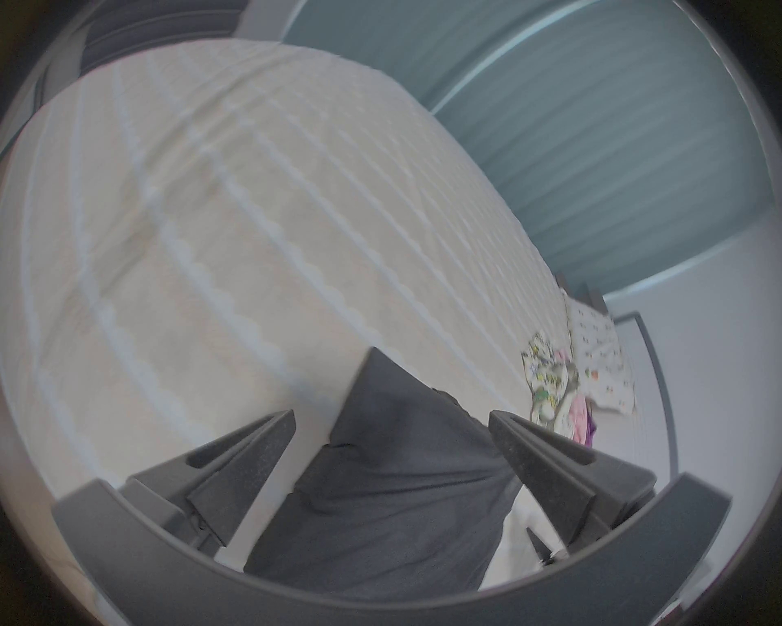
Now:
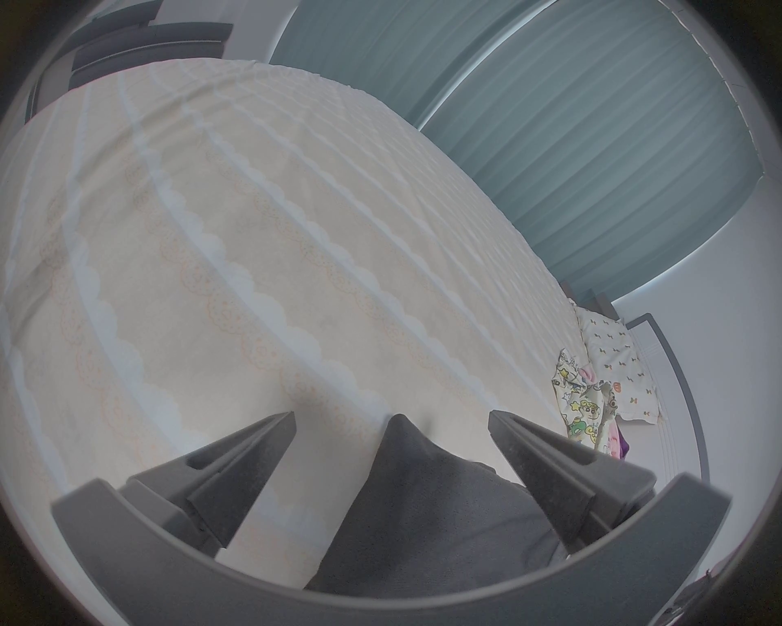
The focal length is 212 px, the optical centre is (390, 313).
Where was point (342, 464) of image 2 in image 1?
[354, 369]
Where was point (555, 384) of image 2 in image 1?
[523, 355]
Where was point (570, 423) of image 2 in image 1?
[534, 391]
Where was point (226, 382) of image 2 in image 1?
[290, 314]
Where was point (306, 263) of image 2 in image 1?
[336, 244]
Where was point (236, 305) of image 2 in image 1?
[295, 269]
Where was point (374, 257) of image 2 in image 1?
[381, 242]
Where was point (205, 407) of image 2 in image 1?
[278, 327]
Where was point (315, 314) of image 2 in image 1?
[342, 278]
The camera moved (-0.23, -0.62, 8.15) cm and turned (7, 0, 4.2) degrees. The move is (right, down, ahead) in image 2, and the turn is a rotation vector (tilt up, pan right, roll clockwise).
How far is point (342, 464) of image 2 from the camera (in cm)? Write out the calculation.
In image 1: (354, 369)
Lens distortion: too large to triangulate
Depth by eye: about 9.8 cm
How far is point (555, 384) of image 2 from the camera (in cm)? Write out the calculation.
In image 1: (523, 355)
Lens distortion: too large to triangulate
Depth by eye: about 31.3 cm
